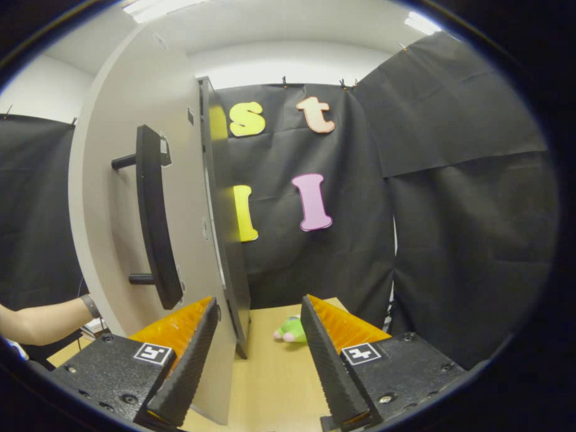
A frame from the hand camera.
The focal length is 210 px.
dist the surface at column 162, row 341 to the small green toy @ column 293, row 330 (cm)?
about 49.6 centimetres
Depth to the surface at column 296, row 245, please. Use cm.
about 97.8 centimetres
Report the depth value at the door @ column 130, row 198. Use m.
about 0.121 metres
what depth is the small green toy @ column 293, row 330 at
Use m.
about 0.472 metres
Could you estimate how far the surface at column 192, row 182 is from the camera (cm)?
about 31.7 centimetres
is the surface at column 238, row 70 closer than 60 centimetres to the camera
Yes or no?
no
